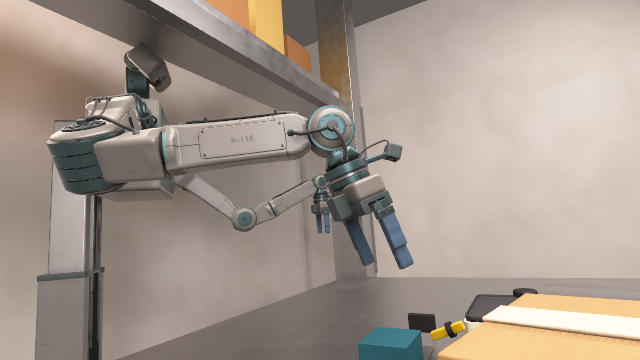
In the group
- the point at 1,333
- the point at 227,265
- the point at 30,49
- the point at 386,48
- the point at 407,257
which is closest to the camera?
the point at 407,257

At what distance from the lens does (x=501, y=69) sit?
88.42 inches

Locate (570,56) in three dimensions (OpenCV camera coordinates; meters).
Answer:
(1.507, -0.743, 2.065)

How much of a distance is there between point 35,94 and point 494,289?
183.5 cm

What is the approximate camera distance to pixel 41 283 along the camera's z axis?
911 millimetres

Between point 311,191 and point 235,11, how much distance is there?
2.458 ft

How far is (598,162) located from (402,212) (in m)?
1.17

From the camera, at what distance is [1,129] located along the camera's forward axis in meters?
1.23

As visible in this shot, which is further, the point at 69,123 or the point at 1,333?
the point at 1,333

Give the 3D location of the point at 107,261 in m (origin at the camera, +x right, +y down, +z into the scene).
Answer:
(-0.922, 0.354, 1.489)

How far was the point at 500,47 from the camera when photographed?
2261 millimetres

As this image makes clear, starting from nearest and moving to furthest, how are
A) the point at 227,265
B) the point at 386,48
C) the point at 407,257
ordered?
1. the point at 407,257
2. the point at 227,265
3. the point at 386,48

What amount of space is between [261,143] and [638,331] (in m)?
0.43

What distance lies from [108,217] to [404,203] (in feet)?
5.98

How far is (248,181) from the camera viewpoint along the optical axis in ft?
7.74

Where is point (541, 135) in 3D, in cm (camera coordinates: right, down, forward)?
(135.7, -27.3, 210.3)

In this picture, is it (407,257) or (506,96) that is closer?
(407,257)

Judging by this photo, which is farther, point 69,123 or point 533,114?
point 533,114

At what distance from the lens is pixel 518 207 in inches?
83.84

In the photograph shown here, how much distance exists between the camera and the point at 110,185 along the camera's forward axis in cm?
50.2

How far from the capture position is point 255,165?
2446 millimetres

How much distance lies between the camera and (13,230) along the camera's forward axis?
122.6cm

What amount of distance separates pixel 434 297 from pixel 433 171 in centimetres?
145.8
